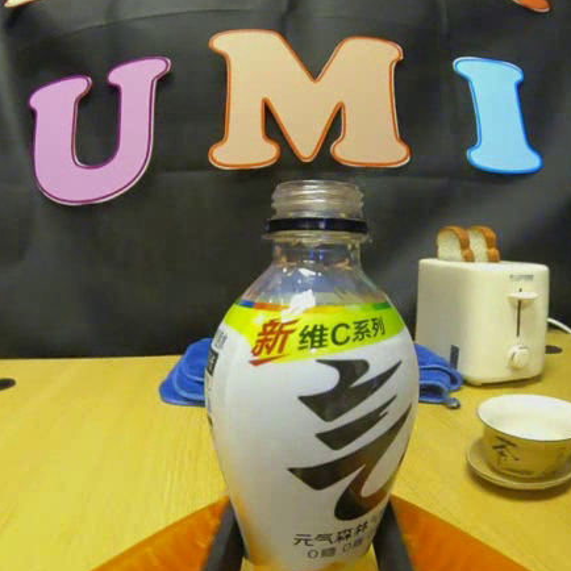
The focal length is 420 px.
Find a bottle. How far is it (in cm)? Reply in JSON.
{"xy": [309, 387], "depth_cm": 8.8}
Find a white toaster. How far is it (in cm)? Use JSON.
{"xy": [479, 328], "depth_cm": 46.5}
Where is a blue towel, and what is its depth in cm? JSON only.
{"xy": [438, 376], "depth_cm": 48.3}
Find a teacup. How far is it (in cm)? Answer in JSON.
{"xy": [532, 422], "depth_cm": 28.4}
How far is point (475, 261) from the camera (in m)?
0.52
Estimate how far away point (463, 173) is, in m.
0.72
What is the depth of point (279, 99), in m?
0.65
